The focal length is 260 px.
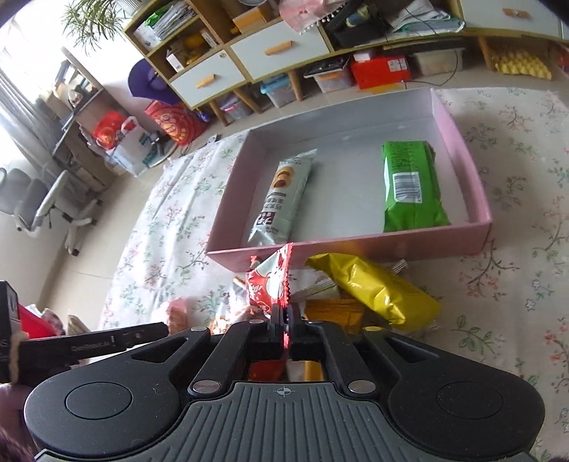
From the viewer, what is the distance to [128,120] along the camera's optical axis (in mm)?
1365

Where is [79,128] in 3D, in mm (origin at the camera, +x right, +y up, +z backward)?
(-1514, 857, -1374)

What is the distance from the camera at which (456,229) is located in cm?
15.3

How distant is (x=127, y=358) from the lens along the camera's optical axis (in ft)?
0.202

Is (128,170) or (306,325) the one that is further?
(128,170)

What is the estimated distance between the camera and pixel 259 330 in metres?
0.093

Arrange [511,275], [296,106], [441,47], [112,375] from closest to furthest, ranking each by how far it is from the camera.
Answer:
[112,375] → [511,275] → [441,47] → [296,106]

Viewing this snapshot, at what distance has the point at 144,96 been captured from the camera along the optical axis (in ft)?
3.575

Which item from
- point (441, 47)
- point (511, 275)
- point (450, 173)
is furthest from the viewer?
point (441, 47)

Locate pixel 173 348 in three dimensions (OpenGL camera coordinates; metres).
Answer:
(-0.036, -0.033, -0.076)

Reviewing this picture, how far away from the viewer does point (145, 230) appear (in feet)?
1.443

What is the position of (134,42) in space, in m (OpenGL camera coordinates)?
(-0.704, 0.952, -0.815)

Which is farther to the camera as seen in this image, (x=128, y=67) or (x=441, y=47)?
(x=128, y=67)

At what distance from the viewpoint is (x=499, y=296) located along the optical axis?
0.149 meters

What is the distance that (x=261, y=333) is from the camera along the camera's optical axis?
93mm

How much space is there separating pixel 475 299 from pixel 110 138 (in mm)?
1915

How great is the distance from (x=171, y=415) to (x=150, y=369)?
0.019m

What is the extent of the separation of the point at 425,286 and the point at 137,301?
0.374 meters

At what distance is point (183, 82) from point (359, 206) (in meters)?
1.201

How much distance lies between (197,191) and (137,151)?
4.958 feet

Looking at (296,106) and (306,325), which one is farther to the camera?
(296,106)

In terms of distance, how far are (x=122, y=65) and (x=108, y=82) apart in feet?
0.842

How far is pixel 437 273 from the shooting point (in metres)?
0.185
